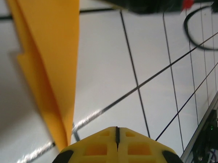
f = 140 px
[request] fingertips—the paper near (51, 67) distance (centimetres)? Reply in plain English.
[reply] Around 7.3 centimetres, I'd say.
